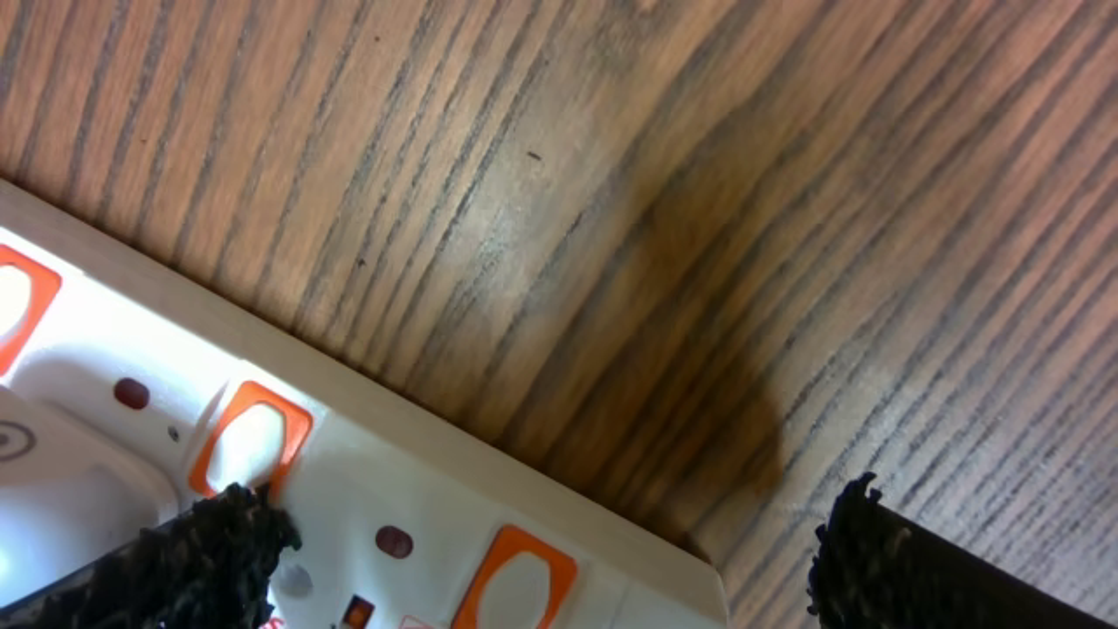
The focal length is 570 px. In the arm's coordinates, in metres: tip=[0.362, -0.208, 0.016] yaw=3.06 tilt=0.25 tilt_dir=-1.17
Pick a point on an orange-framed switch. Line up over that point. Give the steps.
Orange-framed switch: at (37, 280)
Going straight down, the gripper lands at: (567, 455)
Error right in the image ≈ -0.099 m
Error up in the image ≈ 0.037 m
Image right, in the arm's axes = (cos(yaw), sin(yaw)) = (cos(3.06), sin(3.06)) = (-0.997, 0.082)
Image up, in the arm's axes = (-sin(yaw), cos(yaw)) = (-0.082, -0.997)
Move = error right * image right + error up * image up = -0.099 * (-0.997, 0.082) + 0.037 * (-0.082, -0.997) = (0.096, -0.045) m
Target = tip + move = (0.362, -0.208) + (0.096, -0.045) = (0.458, -0.253) m
Length of the move = sqrt(0.096^2 + (-0.045)^2) = 0.106 m
Lined up before the move (within 0.02 m)? 0.106 >= 0.02, so no
